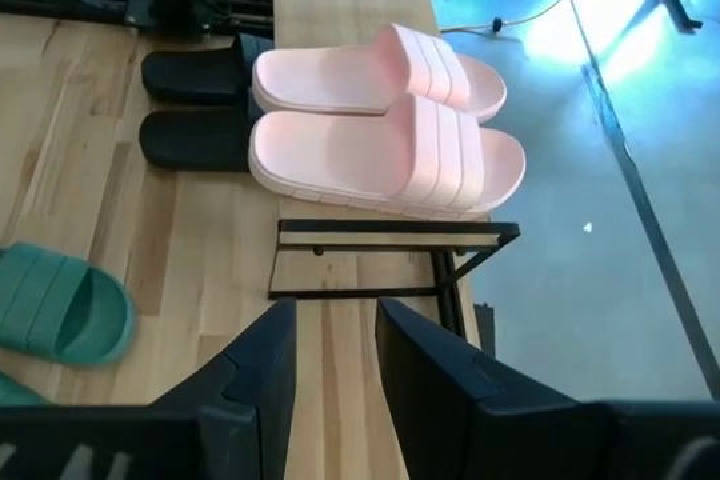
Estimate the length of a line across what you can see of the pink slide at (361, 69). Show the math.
Real span ≈ 24.6 cm
Edges: (254, 64), (499, 76)
Apparent span = √((499 - 254)² + (76 - 64)²) = 245 px
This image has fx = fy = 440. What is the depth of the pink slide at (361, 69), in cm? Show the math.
Depth = focal length · real span / apparent span = 440 · 24.6 / 245 = 44.2 cm
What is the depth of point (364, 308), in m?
0.50
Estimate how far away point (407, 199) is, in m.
0.36
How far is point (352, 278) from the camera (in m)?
0.52
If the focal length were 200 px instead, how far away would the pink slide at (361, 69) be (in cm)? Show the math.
Depth = focal length · real span / apparent span = 200 · 24.6 / 245 = 20.1 cm
